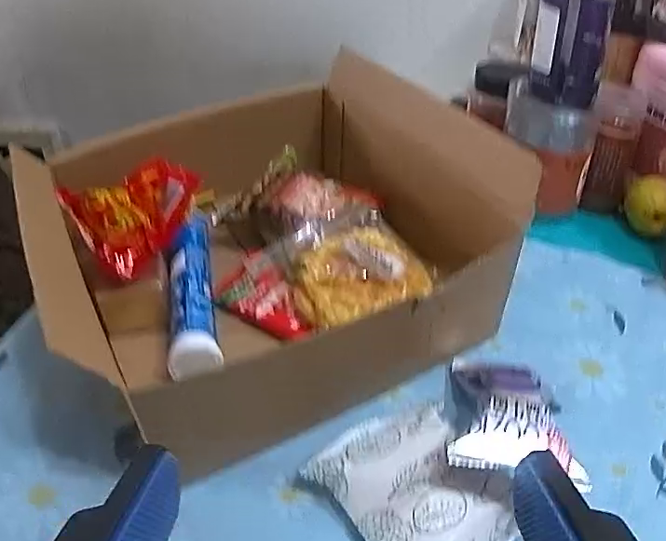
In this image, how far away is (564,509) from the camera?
8.8 cm

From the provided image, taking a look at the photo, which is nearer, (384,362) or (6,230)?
(384,362)

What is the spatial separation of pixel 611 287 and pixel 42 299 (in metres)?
0.385

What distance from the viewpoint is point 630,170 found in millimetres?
482

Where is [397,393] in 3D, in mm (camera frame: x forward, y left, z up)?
(330, -38, -72)

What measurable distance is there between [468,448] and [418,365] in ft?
0.306

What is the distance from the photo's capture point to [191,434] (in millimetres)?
254

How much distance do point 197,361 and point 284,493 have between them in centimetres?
9.0

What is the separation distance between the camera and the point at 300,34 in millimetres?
655

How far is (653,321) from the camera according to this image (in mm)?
379

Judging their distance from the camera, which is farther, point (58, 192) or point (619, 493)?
point (58, 192)

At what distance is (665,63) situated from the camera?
426mm

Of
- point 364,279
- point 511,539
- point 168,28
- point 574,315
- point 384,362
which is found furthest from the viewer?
point 168,28

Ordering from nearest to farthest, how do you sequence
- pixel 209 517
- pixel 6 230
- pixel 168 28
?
1. pixel 209 517
2. pixel 168 28
3. pixel 6 230

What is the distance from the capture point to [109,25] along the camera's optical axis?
720 mm

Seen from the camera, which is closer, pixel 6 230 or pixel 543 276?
pixel 543 276

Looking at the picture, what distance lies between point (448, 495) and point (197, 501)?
12.7cm

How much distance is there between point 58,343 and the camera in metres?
0.205

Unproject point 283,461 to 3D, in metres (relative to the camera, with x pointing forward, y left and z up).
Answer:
(0.292, 0.027, -0.101)

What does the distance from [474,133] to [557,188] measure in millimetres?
147

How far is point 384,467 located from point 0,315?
2.359 feet

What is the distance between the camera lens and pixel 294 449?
0.299m

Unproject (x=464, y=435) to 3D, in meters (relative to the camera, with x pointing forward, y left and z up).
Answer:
(0.247, -0.059, -0.074)
